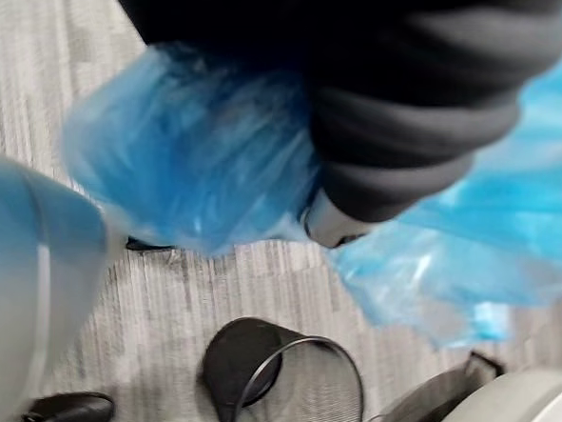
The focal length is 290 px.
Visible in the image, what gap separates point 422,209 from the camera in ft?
0.444

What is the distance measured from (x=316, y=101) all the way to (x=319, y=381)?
575 millimetres

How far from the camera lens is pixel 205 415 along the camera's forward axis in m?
0.601

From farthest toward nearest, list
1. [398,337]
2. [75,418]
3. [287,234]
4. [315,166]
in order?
[398,337]
[75,418]
[287,234]
[315,166]

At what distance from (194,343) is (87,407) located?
199mm

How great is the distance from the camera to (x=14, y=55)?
0.494 metres

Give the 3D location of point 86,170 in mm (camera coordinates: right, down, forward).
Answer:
(-77, -16, 113)

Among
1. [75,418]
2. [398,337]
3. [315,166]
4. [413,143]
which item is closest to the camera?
[413,143]

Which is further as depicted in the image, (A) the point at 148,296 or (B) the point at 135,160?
(A) the point at 148,296

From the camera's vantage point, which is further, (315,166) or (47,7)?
(47,7)

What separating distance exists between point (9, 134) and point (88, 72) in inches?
6.93

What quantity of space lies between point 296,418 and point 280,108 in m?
0.609

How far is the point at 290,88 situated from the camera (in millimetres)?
81

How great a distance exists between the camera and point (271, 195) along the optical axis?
10.0 centimetres

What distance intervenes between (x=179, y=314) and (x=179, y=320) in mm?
12

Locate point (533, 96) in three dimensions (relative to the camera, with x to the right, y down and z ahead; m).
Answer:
(0.084, -0.038, 0.095)

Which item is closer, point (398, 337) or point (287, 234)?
point (287, 234)

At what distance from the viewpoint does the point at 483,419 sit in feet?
2.119

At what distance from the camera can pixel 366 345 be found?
81.3 centimetres

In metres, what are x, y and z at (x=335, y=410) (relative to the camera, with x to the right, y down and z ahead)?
(0.092, 0.339, 0.483)

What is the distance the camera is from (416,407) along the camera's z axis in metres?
0.890

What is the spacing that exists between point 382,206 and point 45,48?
0.700m

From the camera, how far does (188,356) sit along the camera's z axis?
1.945 feet
